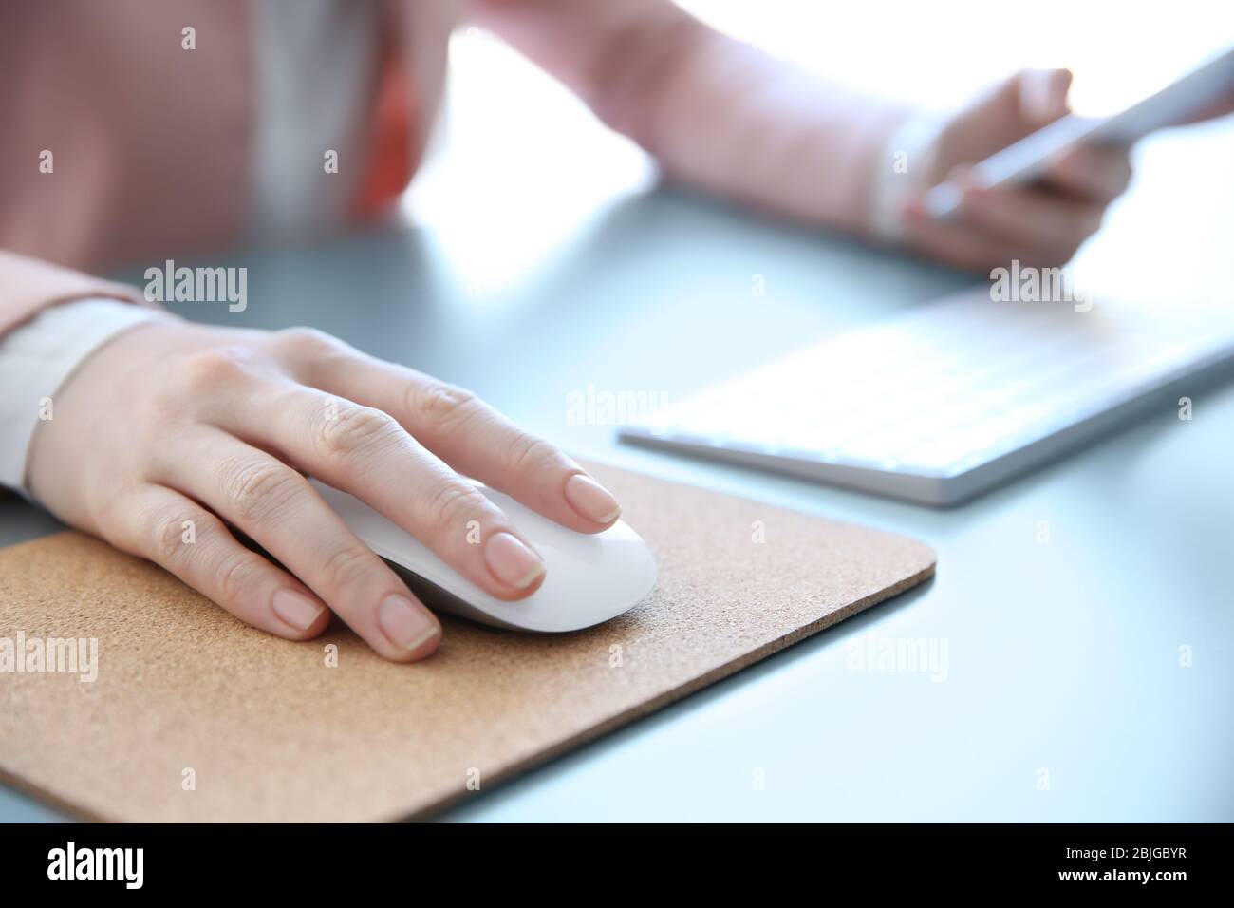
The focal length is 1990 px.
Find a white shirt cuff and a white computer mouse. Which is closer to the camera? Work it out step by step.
White shirt cuff: at (904, 172), depth ≈ 81.3 cm
White computer mouse: at (564, 554), depth ≈ 47.8 cm
Depths: 47.8 < 81.3
Closer: white computer mouse
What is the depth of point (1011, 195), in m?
0.758
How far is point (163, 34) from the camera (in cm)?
78.3
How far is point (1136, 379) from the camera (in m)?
0.606
